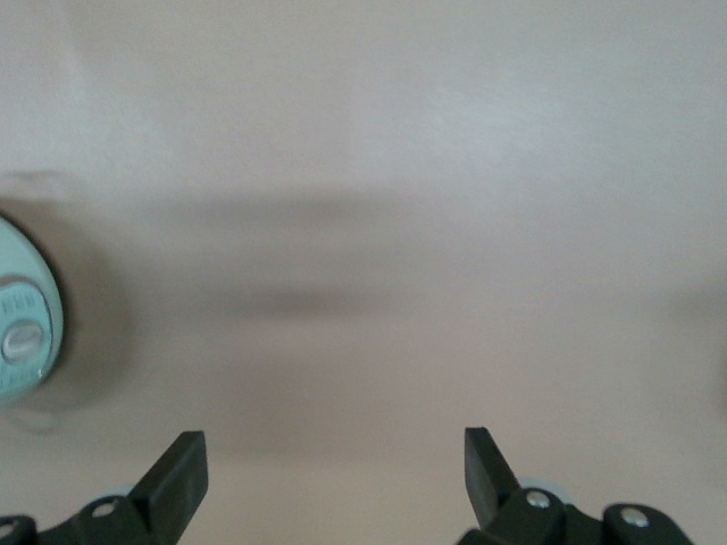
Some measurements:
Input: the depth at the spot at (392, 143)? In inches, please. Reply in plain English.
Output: Along the camera's viewing axis, the spot at (392, 143) is 16.9 in out.
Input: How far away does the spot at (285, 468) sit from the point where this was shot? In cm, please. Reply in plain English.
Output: Along the camera's viewing axis, the spot at (285, 468) is 53.5 cm out.
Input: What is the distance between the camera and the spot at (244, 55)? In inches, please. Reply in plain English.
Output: From where the picture was taken, the spot at (244, 55) is about 16.7 in away.
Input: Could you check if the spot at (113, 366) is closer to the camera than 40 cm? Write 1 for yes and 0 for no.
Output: 0
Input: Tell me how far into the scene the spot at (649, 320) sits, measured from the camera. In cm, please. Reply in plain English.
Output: Relative to the camera, the spot at (649, 320) sits at a depth of 44.6 cm.
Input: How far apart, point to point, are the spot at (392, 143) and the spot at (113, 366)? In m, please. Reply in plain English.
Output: The distance of the spot at (392, 143) from the spot at (113, 366) is about 0.419 m.
